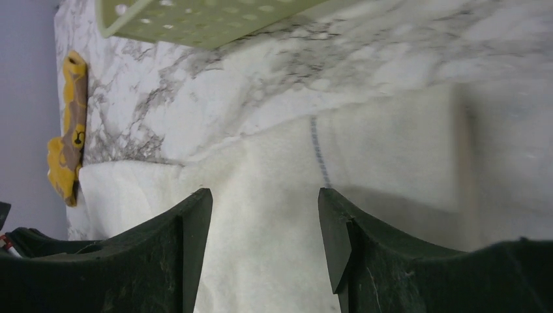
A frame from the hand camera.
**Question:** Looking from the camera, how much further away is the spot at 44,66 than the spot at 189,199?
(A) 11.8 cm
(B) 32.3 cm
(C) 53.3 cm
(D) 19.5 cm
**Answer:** (C) 53.3 cm

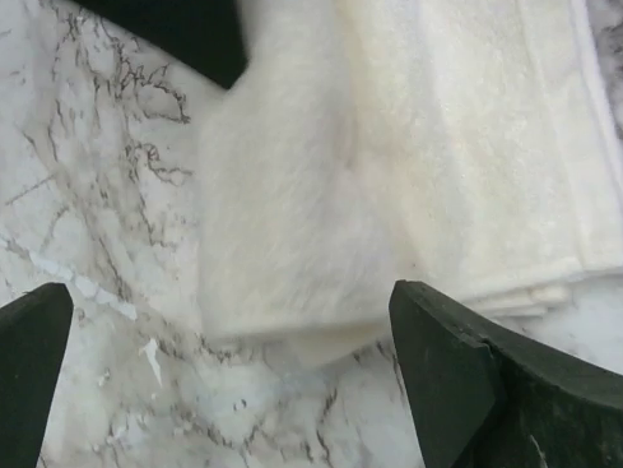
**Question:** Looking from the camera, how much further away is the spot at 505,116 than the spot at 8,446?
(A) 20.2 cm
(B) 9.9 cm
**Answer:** (B) 9.9 cm

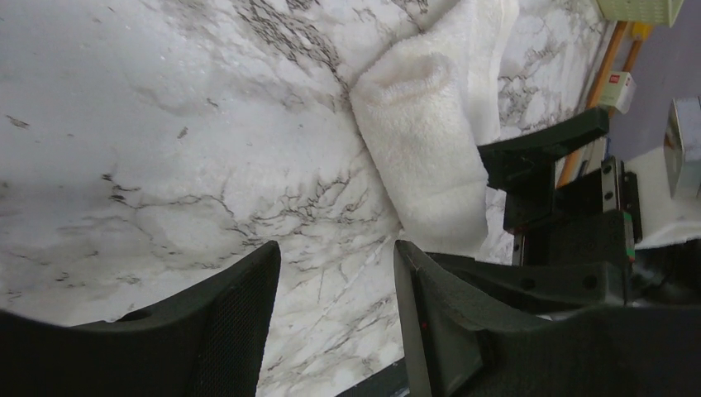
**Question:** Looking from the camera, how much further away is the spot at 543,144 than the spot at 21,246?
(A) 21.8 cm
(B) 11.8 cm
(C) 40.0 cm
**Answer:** (B) 11.8 cm

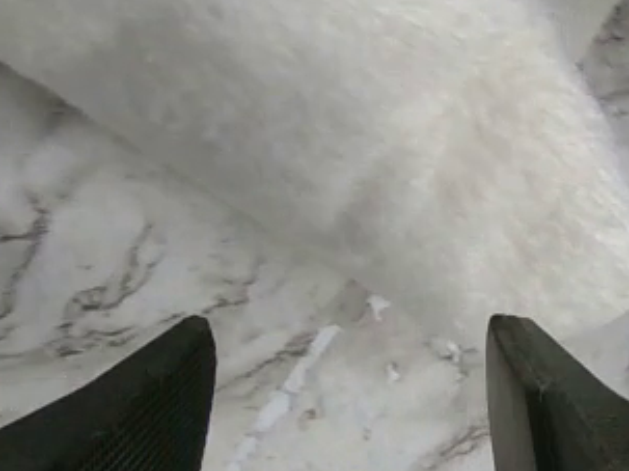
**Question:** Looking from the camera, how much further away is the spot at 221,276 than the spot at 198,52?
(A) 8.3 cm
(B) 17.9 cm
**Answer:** (A) 8.3 cm

